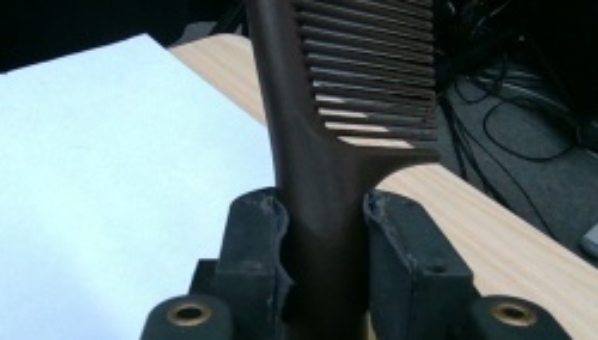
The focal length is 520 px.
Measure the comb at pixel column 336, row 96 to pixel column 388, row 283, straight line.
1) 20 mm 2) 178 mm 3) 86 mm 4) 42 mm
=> 4
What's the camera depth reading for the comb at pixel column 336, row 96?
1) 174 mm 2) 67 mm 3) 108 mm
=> 3
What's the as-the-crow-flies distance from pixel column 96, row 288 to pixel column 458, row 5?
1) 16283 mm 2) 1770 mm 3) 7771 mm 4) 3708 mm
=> 2
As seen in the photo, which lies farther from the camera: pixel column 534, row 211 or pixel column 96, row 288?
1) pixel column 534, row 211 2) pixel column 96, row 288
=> 1
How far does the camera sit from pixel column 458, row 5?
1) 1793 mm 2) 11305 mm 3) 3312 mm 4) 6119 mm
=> 1
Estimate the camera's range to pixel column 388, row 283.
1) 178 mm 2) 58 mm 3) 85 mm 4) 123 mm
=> 3
